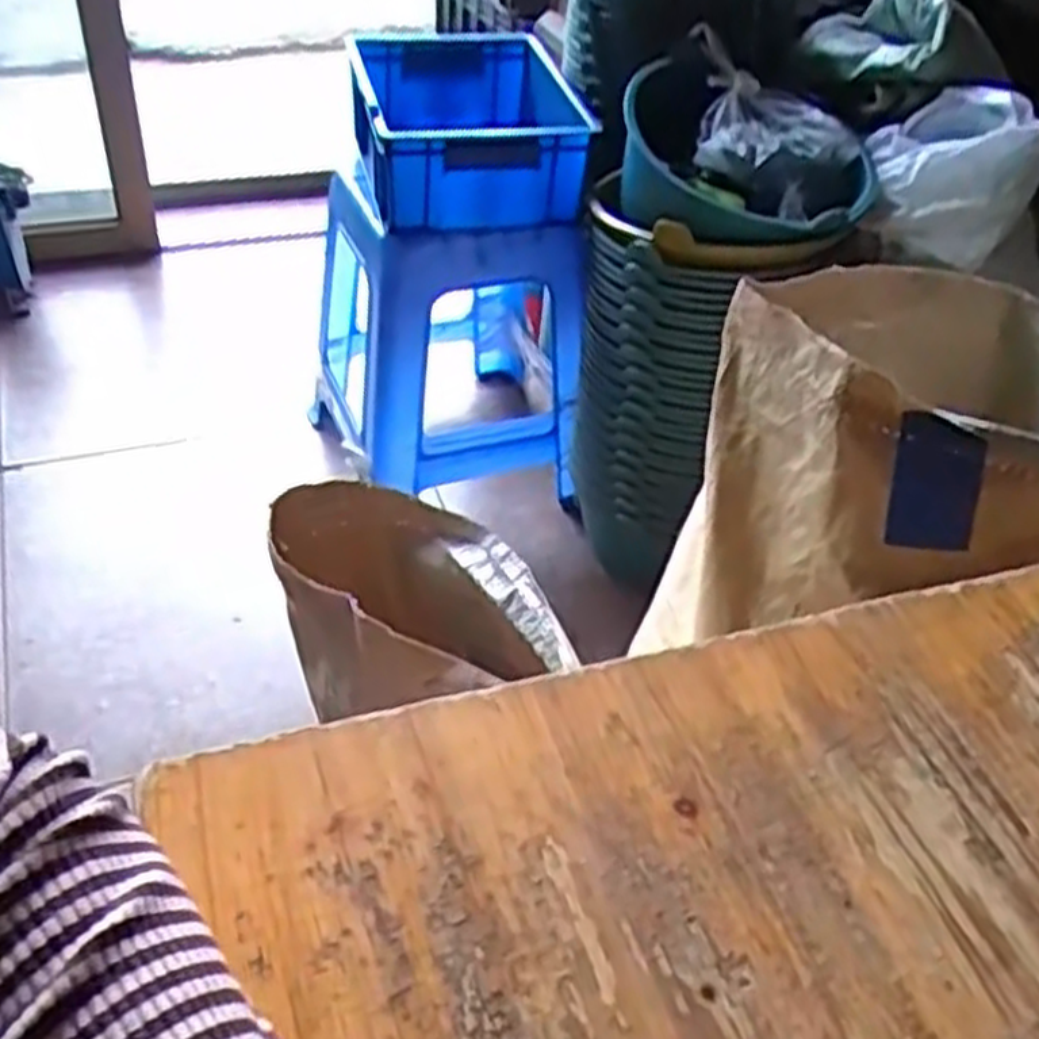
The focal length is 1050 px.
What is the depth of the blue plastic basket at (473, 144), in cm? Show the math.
Edge pixels: (353, 128), (598, 128)
Real span ~ 32.4 cm
Span in the image = 598 - 353 = 245 px
Depth = focal length * real span / span in the image = 1050 * 32.4 / 245 = 138.9 cm
